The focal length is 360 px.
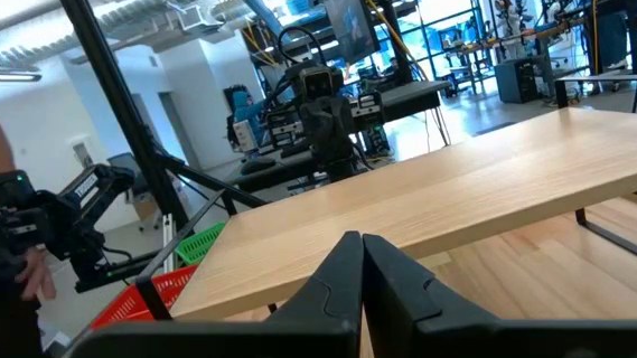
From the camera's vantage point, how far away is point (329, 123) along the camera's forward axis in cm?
53.1

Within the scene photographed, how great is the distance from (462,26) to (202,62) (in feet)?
10.019

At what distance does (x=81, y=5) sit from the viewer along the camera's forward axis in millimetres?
642

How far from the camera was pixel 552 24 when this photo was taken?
12.993ft

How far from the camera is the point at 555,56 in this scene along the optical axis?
4.181m

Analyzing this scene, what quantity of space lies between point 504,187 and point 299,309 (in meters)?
0.250

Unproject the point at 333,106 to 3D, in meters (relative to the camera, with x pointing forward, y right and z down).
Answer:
(0.558, 0.023, -0.110)

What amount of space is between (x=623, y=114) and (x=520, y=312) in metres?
0.211

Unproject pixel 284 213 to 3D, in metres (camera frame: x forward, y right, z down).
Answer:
(0.382, -0.035, 0.036)

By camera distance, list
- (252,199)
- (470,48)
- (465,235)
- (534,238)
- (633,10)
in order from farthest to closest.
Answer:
(470,48), (633,10), (252,199), (534,238), (465,235)

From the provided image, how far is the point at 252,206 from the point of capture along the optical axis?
767mm

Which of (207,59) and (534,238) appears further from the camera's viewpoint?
(207,59)

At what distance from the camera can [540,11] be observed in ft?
13.333

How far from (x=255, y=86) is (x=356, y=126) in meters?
3.943

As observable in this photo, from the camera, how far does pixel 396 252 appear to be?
89 millimetres

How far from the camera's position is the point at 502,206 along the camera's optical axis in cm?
24.1

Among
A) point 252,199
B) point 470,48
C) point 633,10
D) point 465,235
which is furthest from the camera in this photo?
point 470,48

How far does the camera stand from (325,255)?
0.261 m

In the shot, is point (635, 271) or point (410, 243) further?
point (635, 271)

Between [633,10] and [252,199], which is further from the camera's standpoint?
[633,10]

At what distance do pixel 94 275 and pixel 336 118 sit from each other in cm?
67.0

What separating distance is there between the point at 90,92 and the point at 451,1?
4.284 metres

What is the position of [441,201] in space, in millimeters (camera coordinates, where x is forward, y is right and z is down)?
(280, 96, 18)
